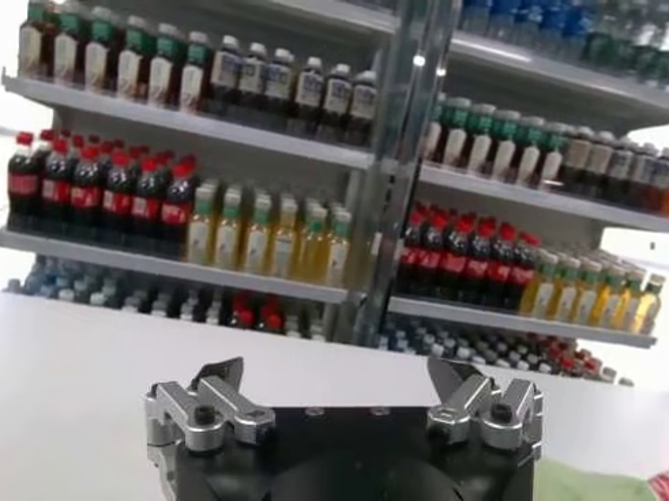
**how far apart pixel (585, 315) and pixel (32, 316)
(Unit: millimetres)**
1389

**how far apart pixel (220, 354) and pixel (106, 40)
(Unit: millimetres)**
878

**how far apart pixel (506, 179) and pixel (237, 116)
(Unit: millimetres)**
753

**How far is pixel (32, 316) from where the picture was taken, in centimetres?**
52.3

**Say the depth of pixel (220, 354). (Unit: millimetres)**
545

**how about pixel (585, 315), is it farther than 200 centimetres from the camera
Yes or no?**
no

